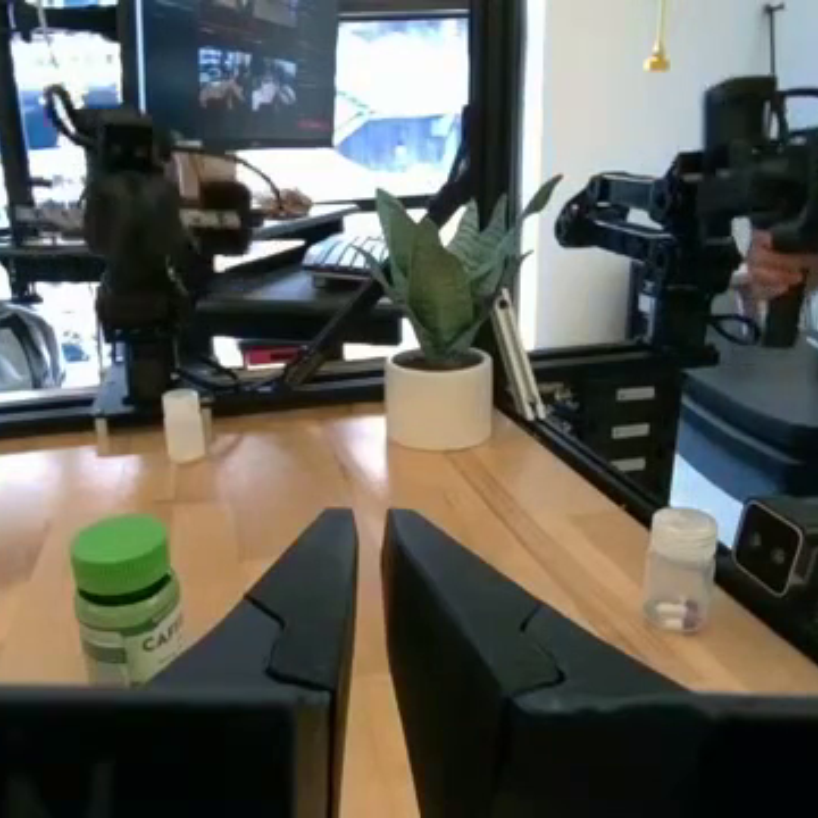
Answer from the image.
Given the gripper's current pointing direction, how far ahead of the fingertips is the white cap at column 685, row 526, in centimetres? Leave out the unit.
26.1
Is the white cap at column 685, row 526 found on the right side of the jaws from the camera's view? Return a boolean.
true
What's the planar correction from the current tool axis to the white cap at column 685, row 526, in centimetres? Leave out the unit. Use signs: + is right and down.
19.8, 13.8
